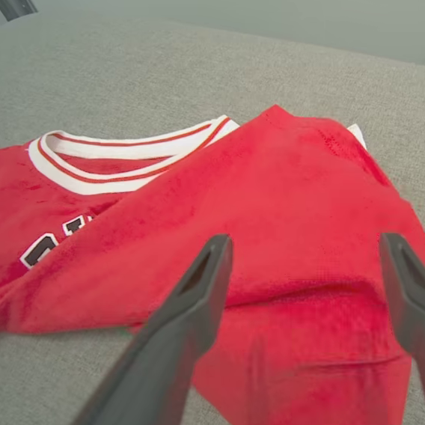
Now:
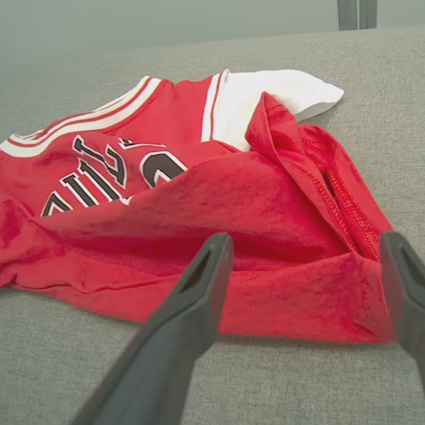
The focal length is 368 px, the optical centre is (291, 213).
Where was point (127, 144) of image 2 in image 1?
hidden
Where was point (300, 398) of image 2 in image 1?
out of view
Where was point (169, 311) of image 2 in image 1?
on the gripper
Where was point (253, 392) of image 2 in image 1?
out of view
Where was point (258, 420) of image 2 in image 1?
out of view
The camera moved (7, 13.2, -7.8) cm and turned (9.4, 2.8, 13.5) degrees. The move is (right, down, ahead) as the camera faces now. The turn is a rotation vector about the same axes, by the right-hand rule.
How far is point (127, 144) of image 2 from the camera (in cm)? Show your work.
Same point in image 1: hidden, so can't triangulate
Depth ≈ 25.4 cm
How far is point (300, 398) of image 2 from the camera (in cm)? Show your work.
Same point in image 1: out of view, so can't triangulate
Depth ≈ 19.5 cm
